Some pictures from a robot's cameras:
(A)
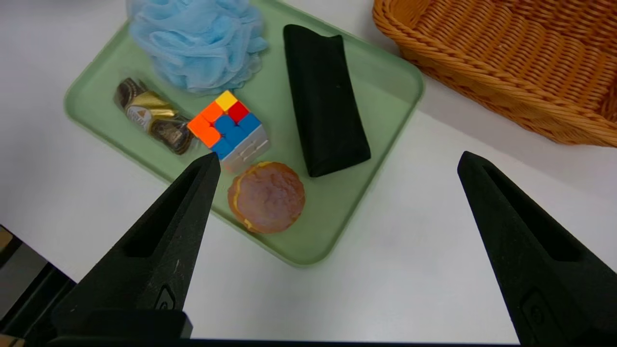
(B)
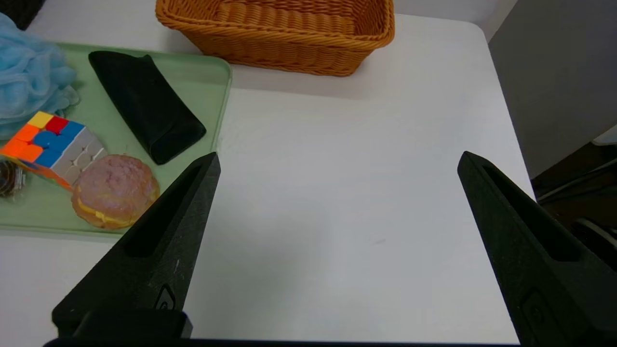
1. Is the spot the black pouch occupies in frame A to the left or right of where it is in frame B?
Right
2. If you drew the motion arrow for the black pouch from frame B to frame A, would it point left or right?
Right
